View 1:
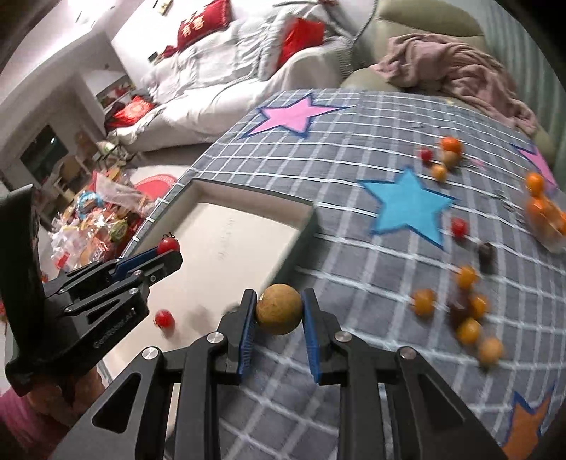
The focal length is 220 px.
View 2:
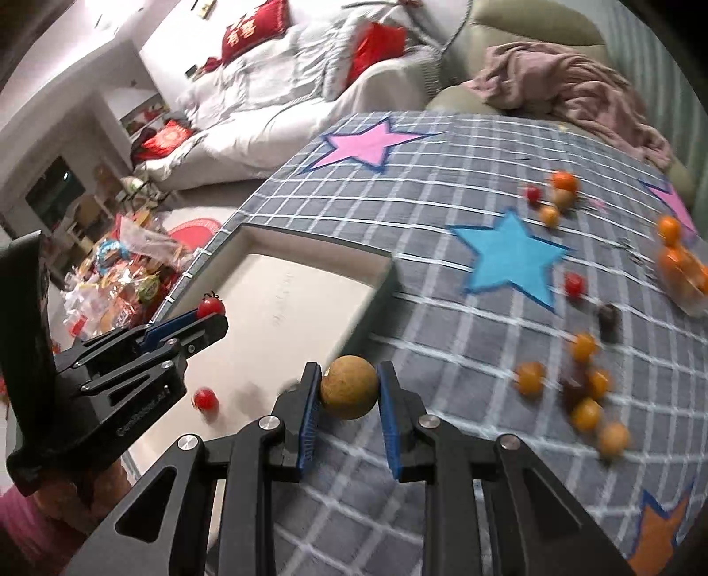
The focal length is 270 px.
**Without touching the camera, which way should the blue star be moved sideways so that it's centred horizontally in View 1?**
left

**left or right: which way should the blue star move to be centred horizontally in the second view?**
left

